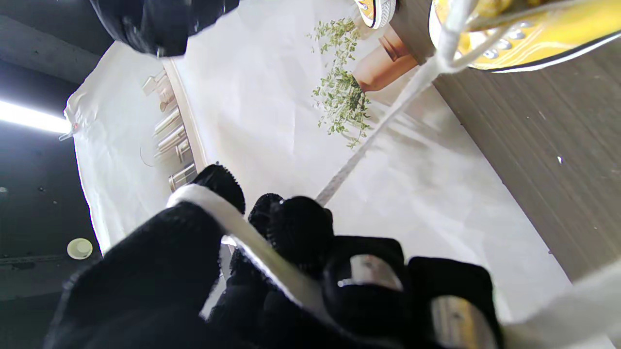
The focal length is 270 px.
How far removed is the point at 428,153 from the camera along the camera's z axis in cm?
46.4

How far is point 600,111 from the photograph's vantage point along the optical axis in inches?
6.19

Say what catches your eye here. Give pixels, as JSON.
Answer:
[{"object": "sneaker", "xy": [516, 29]}]

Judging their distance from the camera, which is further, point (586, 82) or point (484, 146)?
point (484, 146)

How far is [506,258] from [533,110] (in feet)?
0.91

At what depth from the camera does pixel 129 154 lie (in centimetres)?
79.9

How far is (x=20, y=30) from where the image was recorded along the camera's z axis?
1.88m

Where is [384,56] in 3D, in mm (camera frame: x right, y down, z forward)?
(163, -256, 512)

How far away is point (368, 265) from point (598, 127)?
207mm

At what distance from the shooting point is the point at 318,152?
0.56 m

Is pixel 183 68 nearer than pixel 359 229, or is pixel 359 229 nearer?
pixel 359 229

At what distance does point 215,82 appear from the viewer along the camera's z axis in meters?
0.69

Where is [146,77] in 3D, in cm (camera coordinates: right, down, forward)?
(-45.9, -33.0, 78.5)

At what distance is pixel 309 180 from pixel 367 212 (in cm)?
14.1

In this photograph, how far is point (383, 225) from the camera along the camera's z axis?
1.584 feet

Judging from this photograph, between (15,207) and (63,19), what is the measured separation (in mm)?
1530

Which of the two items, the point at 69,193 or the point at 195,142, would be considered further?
the point at 69,193

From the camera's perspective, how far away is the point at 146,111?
0.78 meters
